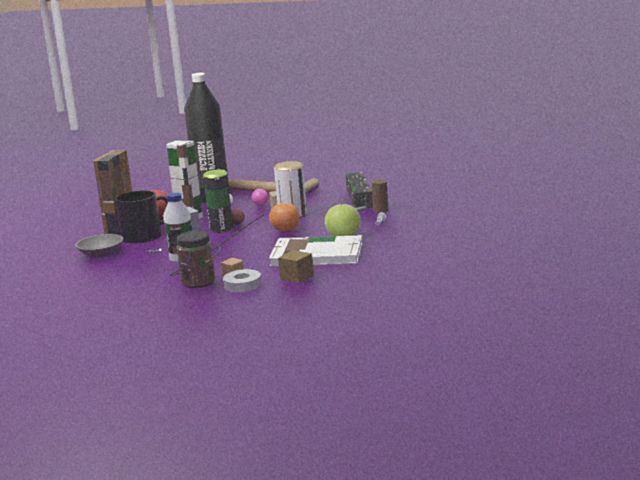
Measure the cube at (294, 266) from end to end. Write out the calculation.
Real span ≈ 6.5 cm
Edge pixels: (279, 268), (312, 265)
Span in the image = √((312 - 279)² + (268 - 265)²) = 33 px
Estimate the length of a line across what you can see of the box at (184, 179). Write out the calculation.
Real span ≈ 6.0 cm
Edge pixels: (171, 181), (197, 178)
Span in the image = √((197 - 171)² + (181 - 178)²) = 26 px
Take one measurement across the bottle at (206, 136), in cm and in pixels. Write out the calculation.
Real span ≈ 8.2 cm
Edge pixels: (188, 139), (222, 135)
Span in the image = √((222 - 188)² + (139 - 135)²) = 34 px
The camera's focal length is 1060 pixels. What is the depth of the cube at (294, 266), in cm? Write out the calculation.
Depth = focal length · real span / span in the image = 1060 · 6.5 / 33 = 208.8 cm
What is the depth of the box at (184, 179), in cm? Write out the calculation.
Depth = focal length · real span / span in the image = 1060 · 6.0 / 26 = 244.6 cm
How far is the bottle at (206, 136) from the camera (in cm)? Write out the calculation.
Depth = focal length · real span / span in the image = 1060 · 8.2 / 34 = 255.6 cm
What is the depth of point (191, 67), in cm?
468.5
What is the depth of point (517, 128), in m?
3.083
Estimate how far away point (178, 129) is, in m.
3.457
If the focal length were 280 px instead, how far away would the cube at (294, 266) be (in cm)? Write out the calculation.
Depth = focal length · real span / span in the image = 280 · 6.5 / 33 = 55.2 cm
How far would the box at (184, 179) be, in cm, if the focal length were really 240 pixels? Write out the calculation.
Depth = focal length · real span / span in the image = 240 · 6.0 / 26 = 55.4 cm
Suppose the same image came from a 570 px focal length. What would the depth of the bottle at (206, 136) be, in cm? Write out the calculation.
Depth = focal length · real span / span in the image = 570 · 8.2 / 34 = 137.5 cm
